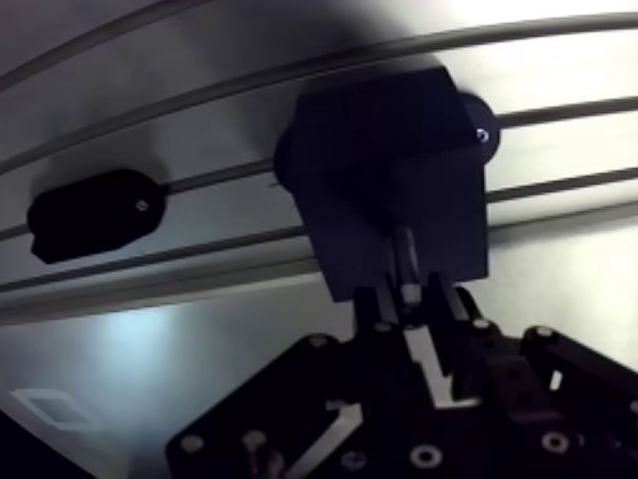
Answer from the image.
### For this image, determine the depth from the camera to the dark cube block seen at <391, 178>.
around 7.2 inches

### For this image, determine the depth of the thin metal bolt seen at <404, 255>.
around 7.2 inches

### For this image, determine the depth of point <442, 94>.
around 7.9 inches

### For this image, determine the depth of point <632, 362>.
around 14.7 inches

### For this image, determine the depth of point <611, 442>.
around 3.5 inches

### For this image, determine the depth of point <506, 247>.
around 11.3 inches

